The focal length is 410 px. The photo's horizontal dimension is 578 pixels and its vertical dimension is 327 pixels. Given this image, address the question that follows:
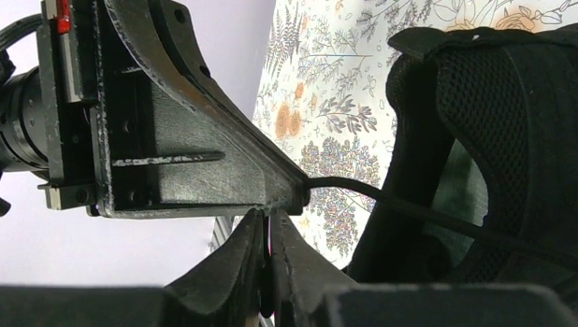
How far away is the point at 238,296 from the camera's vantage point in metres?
0.07

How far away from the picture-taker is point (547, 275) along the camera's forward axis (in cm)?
12.2

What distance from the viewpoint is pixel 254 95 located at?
2.318 ft

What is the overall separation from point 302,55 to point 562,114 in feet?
1.27

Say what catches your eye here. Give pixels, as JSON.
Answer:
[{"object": "thin black lace", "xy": [467, 229]}]

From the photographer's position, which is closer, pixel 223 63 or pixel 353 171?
pixel 353 171

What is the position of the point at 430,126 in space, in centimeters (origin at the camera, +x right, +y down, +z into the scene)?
(5.4, -1.4, 15.7)

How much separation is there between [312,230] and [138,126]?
0.27 meters

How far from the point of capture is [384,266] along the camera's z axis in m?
0.17

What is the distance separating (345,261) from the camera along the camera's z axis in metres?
0.35

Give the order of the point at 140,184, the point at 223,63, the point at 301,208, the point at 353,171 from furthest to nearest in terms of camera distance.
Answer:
the point at 223,63, the point at 353,171, the point at 140,184, the point at 301,208

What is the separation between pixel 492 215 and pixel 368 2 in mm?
285

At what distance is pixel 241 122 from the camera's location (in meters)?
0.17

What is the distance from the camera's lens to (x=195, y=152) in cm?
16.5

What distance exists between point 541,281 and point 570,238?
15 millimetres

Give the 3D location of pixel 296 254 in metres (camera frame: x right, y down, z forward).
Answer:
(0.002, 0.022, 0.096)

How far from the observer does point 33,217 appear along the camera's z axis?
66.0 centimetres

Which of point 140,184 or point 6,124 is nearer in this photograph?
point 140,184
